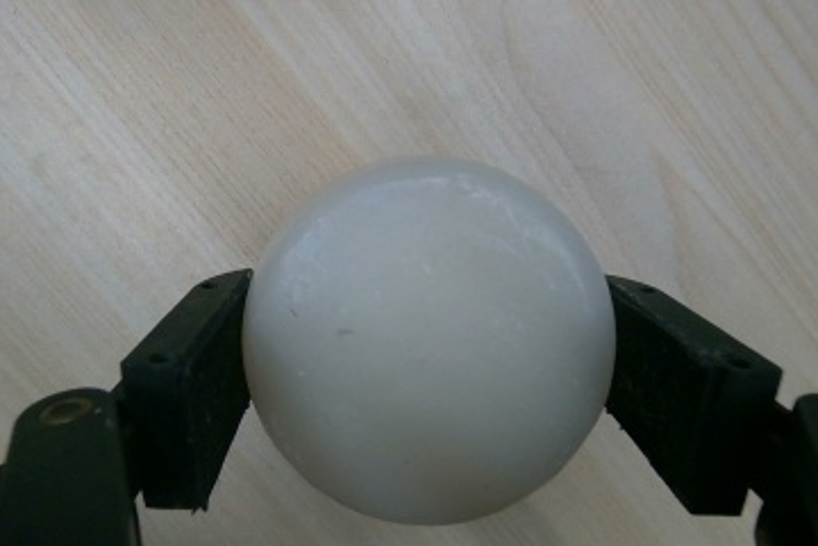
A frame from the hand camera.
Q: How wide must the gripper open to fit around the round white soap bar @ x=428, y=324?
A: Roughly 6.2 centimeters.
